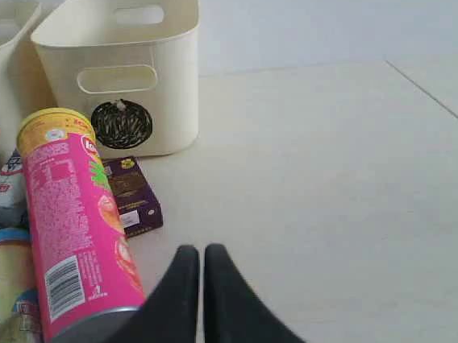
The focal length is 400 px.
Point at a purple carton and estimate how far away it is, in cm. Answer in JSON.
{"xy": [136, 200], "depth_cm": 37.1}
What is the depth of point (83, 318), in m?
0.23
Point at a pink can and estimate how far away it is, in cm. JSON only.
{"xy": [86, 271], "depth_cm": 24.7}
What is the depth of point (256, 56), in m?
0.66
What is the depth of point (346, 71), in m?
0.65
